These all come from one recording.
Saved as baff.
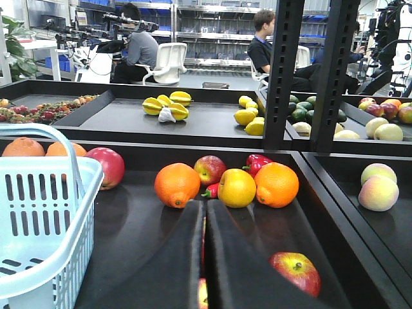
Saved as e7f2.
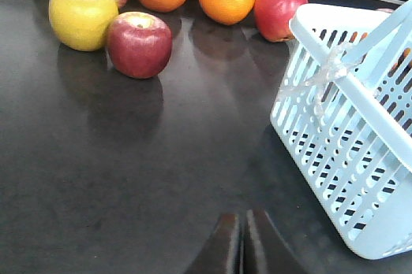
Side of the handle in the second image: right.
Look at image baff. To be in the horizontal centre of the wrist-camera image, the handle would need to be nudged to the right.
